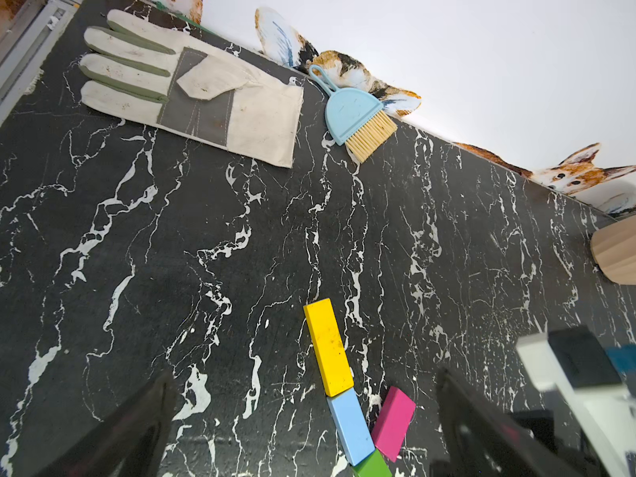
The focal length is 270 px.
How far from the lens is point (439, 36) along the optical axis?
37.0 centimetres

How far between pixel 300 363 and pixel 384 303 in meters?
0.130

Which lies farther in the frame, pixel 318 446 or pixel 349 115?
pixel 349 115

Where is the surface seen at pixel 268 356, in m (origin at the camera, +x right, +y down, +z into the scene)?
(-0.052, 0.116, 0.280)

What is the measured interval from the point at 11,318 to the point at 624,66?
0.751m

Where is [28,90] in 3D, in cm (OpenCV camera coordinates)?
(-29.9, -14.3, 26.1)

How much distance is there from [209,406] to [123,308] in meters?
0.118

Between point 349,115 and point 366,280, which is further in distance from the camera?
point 349,115

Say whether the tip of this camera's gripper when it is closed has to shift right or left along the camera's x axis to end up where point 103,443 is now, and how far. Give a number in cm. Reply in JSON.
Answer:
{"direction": "left", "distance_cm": 4.7}

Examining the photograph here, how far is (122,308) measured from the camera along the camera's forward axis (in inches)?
9.56

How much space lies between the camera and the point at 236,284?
0.287 meters

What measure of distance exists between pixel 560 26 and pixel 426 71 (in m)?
0.156

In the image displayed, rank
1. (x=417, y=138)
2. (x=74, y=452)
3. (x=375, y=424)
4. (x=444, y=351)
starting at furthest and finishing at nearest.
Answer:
(x=417, y=138)
(x=444, y=351)
(x=375, y=424)
(x=74, y=452)

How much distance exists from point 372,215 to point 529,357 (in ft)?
0.757

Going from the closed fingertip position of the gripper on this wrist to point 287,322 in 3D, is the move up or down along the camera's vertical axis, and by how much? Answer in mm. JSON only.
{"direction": "down", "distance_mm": 39}

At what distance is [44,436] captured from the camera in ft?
0.666

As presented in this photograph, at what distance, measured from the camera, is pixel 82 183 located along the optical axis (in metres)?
0.256

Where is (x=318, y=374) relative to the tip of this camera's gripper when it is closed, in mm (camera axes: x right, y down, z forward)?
(4, 91, 199)

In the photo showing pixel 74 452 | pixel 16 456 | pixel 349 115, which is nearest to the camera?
pixel 74 452

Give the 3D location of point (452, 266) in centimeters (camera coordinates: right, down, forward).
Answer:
(20.2, 4.0, 41.2)

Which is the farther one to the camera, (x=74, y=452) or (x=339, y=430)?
(x=339, y=430)

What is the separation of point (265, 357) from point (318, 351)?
0.185 ft

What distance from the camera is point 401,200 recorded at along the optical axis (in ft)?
1.348

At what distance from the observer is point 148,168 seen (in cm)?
28.4

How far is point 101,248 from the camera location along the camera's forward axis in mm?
249

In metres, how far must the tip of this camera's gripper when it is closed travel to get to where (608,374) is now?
0.193

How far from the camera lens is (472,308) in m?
0.405
